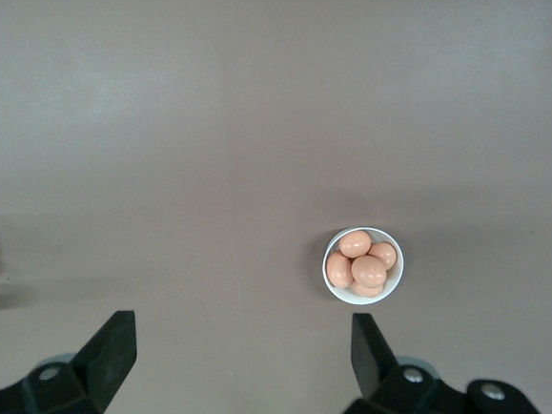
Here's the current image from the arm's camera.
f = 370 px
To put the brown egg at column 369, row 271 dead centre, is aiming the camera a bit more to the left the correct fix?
no
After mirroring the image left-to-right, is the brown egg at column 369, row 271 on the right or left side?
left
